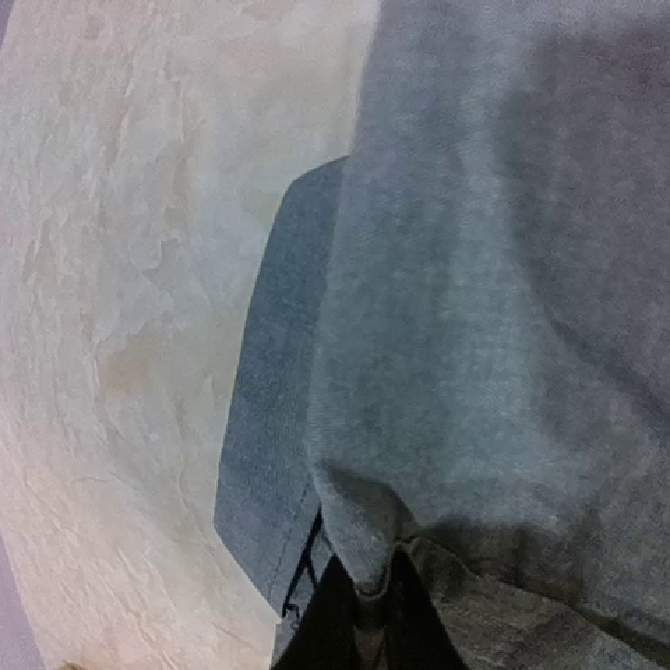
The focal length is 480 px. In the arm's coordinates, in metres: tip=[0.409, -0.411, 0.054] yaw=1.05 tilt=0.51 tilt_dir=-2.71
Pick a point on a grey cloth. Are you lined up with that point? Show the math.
Grey cloth: at (566, 380)
Where the gripper would land: (435, 486)
Gap right in the picture ≈ 0.035 m
Gap up in the picture ≈ 0.034 m
Picture right, in the arm's axes = (cos(yaw), sin(yaw)) = (cos(1.05), sin(1.05)) = (0.498, 0.867)
Picture up, in the arm's axes = (-sin(yaw), cos(yaw)) = (-0.867, 0.498)
Move = gap right · picture right + gap up · picture up = 0.035 · (0.498, 0.867) + 0.034 · (-0.867, 0.498) = (-0.012, 0.047) m
New position = tip + move = (0.409, -0.411) + (-0.012, 0.047) = (0.397, -0.364) m
Length of the move = √((-0.012)² + 0.047²) = 0.049 m
Lined up (within 0.02 m)? 0.049 ≥ 0.02, so no
